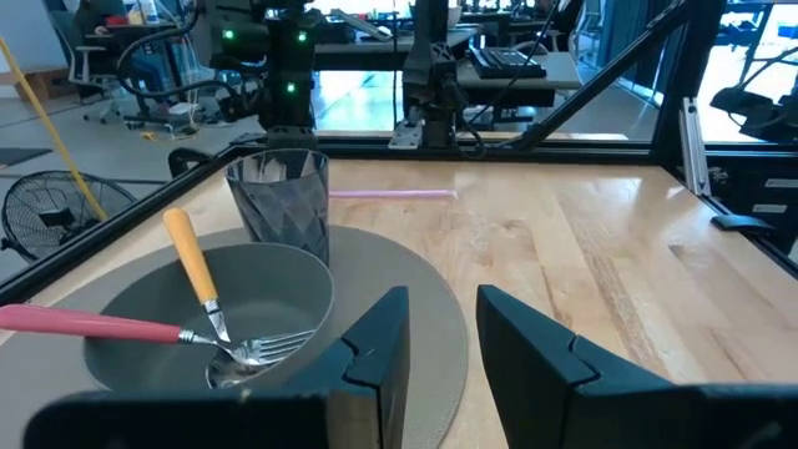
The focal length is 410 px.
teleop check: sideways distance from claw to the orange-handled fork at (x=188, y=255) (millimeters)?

About 187 mm to the left.

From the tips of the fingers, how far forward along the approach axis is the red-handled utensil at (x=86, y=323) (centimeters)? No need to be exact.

12 cm from the fingertips.

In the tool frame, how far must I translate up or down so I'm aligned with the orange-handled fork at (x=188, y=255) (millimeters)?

You'd move 77 mm down.

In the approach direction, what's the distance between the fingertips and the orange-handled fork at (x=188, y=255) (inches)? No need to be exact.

8 in from the fingertips.

